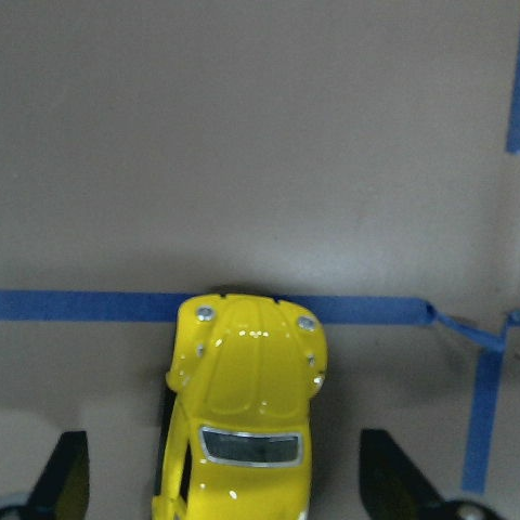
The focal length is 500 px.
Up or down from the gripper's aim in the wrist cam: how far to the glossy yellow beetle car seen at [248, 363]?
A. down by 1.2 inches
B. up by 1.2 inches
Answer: B
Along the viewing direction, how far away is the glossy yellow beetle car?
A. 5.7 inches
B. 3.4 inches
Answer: A
